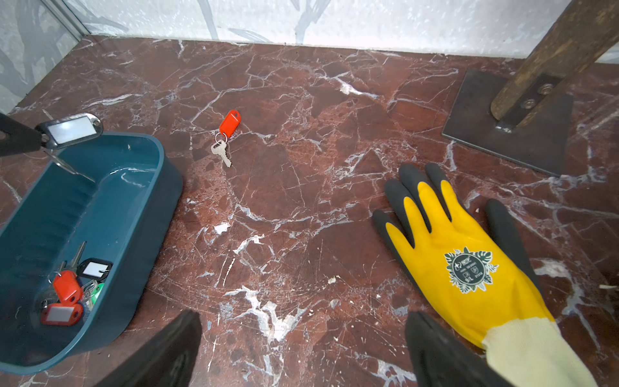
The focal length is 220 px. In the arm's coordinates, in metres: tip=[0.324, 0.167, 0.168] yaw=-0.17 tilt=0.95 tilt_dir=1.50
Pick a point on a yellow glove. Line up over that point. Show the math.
Yellow glove: pixel (478, 288)
Spot straight below the gripper: (322, 317)
Gap right in the picture ≈ 0.153 m
Gap up in the picture ≈ 0.025 m
Picture right, in the arm's axes = (cos(yaw), sin(yaw)) = (cos(-0.17), sin(-0.17)) = (0.986, -0.169)
Picture up, in the arm's axes = (-sin(yaw), cos(yaw)) = (0.169, 0.986)
Move = gap right × picture right + gap up × picture up = 0.153 × (0.986, -0.169) + 0.025 × (0.169, 0.986) = (0.155, -0.001) m
Target = tip + move = (0.324, 0.167) + (0.155, -0.001) = (0.479, 0.166) m
Distance to move = √(0.155² + (-0.001)²) = 0.155 m
Lined up already (within 0.02 m)? 0.155 ≥ 0.02, so no
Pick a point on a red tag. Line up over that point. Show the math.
Red tag: pixel (230, 123)
Spot straight below the gripper: (322, 317)
Gap right in the picture ≈ -0.140 m
Gap up in the picture ≈ 0.262 m
Picture right, in the arm's axes = (cos(yaw), sin(yaw)) = (cos(-0.17), sin(-0.17)) = (0.986, -0.169)
Picture up, in the arm's axes = (-sin(yaw), cos(yaw)) = (0.169, 0.986)
Move = gap right × picture right + gap up × picture up = -0.140 × (0.986, -0.169) + 0.262 × (0.169, 0.986) = (-0.094, 0.282) m
Target = tip + move = (0.324, 0.167) + (-0.094, 0.282) = (0.230, 0.449) m
Distance to move = √((-0.094)² + 0.282²) = 0.297 m
Lined up already (within 0.02 m)? 0.297 ≥ 0.02, so no
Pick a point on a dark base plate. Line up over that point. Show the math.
Dark base plate: pixel (534, 145)
Spot straight below the gripper: (322, 317)
Gap right in the picture ≈ 0.290 m
Gap up in the picture ≈ 0.194 m
Picture right, in the arm's axes = (cos(yaw), sin(yaw)) = (cos(-0.17), sin(-0.17)) = (0.986, -0.169)
Picture up, in the arm's axes = (-sin(yaw), cos(yaw)) = (0.169, 0.986)
Move = gap right × picture right + gap up × picture up = 0.290 × (0.986, -0.169) + 0.194 × (0.169, 0.986) = (0.319, 0.142) m
Target = tip + move = (0.324, 0.167) + (0.319, 0.142) = (0.643, 0.309) m
Distance to move = √(0.319² + 0.142²) = 0.349 m
Lined up already (within 0.02 m)? 0.349 ≥ 0.02, so no
